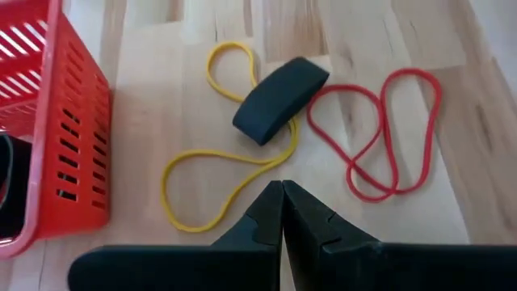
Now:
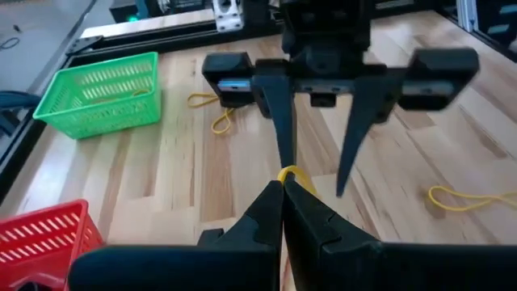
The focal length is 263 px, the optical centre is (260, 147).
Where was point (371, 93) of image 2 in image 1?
out of view
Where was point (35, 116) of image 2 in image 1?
out of view
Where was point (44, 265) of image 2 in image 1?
[26, 116]
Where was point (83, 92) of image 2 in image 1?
out of view
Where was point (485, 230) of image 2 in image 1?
out of view
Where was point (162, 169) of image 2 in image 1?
out of view
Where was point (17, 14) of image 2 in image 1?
out of view
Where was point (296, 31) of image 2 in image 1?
moved
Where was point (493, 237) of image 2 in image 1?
out of view
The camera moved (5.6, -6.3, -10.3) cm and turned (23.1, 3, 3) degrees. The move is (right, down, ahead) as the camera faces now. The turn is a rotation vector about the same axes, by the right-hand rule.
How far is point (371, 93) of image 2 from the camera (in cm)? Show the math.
Same point in image 1: out of view, so can't triangulate
Depth by eye ≈ 16.4 cm
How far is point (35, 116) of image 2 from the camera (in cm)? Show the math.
Same point in image 1: out of view, so can't triangulate
Depth by eye ≈ 31.8 cm
